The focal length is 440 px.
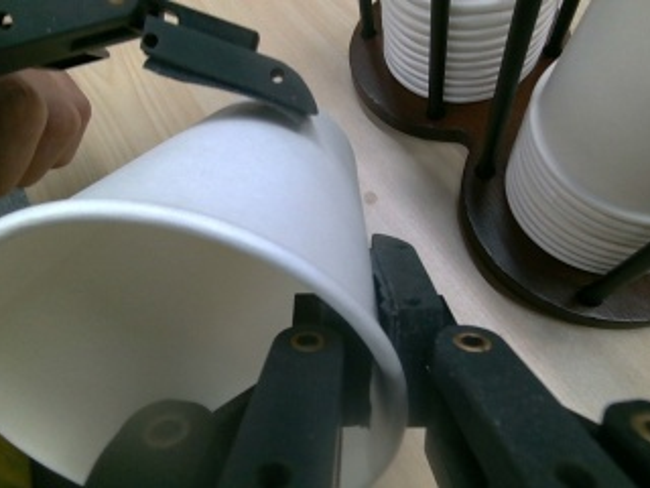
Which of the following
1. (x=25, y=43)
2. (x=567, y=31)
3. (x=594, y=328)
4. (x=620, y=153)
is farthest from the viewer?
(x=567, y=31)

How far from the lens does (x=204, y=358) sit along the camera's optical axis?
112mm

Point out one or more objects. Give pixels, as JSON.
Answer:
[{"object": "single white paper cup", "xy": [169, 295]}]

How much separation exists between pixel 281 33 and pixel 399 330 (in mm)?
234

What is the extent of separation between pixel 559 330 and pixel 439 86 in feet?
0.362

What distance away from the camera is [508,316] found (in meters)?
0.176

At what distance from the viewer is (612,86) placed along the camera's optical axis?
0.354ft

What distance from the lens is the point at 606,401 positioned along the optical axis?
0.521 feet

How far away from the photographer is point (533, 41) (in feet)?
0.562

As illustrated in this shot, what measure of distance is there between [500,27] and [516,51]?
4.6cm

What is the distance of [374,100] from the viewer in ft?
0.708

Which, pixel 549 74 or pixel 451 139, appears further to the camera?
pixel 451 139

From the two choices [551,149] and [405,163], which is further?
[405,163]

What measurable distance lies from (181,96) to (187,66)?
0.168 metres

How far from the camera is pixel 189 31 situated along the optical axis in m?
0.095

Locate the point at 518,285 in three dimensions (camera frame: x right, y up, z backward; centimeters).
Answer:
(7.4, -1.6, -16.9)

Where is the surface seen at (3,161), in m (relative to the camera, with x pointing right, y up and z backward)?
(-0.095, 0.024, -0.129)

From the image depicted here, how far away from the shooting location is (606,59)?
10.8cm
